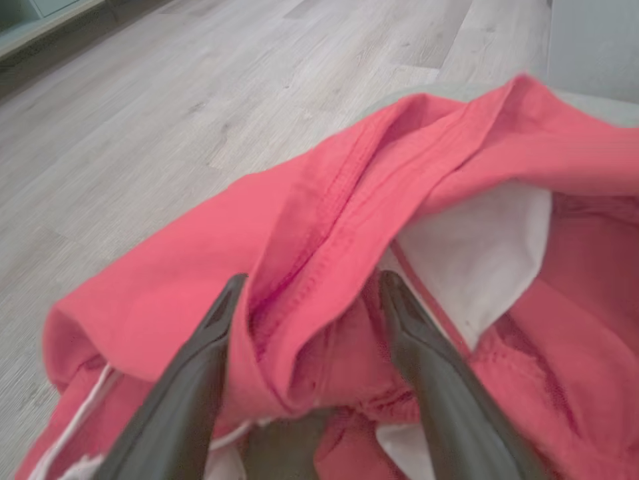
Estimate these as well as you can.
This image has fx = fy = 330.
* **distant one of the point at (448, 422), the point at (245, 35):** The point at (245, 35)
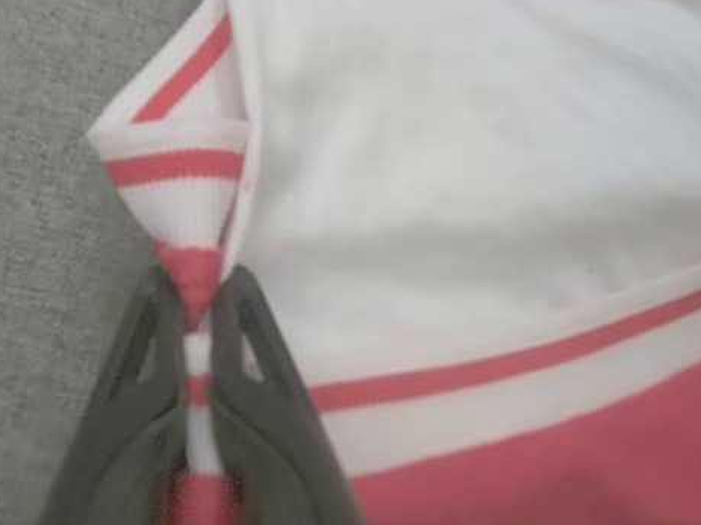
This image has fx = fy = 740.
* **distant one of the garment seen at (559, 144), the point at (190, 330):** The garment seen at (559, 144)
